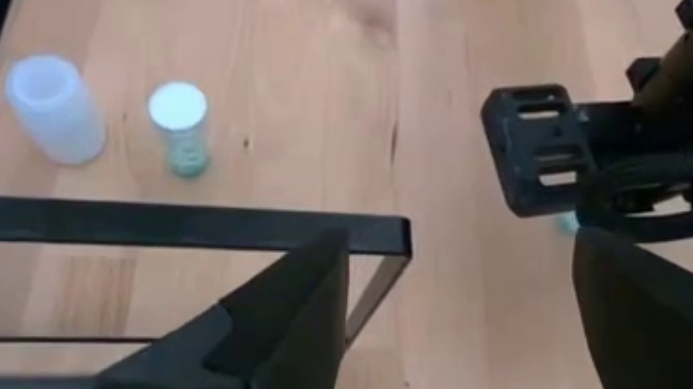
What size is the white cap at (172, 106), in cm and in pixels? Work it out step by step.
Real size: about 2.8 cm
Opposite edges: (148, 106), (208, 106)
Apparent size = 208 - 148 = 60 px
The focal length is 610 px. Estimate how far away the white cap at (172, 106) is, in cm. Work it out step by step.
Depth = focal length * real size / apparent size = 610 * 2.8 / 60 = 28.5 cm
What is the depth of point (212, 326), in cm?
7.1
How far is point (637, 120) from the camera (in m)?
0.263
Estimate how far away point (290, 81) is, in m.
0.380
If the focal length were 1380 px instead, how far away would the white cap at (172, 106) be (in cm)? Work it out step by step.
Depth = focal length * real size / apparent size = 1380 * 2.8 / 60 = 64.4 cm
